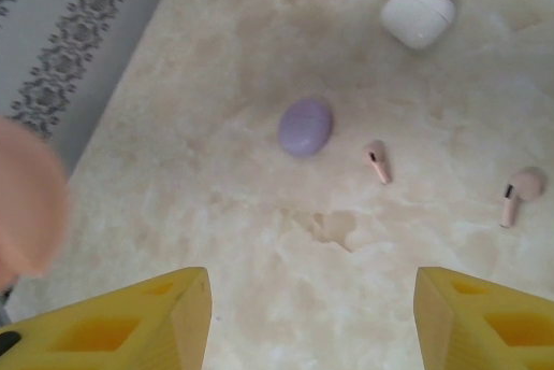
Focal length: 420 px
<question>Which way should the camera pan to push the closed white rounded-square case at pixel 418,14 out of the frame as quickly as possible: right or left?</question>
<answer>left</answer>
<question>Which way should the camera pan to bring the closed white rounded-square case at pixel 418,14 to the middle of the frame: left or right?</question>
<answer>right</answer>
